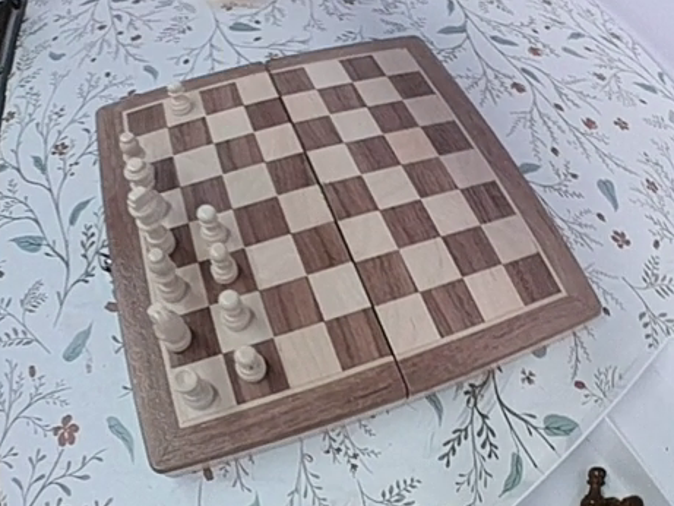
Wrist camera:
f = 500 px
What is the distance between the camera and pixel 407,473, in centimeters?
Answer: 25.7 centimeters
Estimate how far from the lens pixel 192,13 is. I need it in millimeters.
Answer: 474 millimeters
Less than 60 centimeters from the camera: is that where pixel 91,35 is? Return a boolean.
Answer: true
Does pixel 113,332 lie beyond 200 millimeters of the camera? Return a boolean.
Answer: true
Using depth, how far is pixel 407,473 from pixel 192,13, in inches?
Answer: 18.7 inches
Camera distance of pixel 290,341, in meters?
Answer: 0.269 meters
